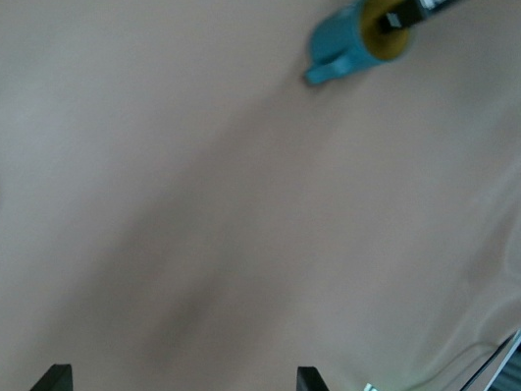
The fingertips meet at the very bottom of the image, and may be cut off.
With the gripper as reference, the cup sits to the right.
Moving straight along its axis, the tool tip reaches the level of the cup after 277 millimetres.
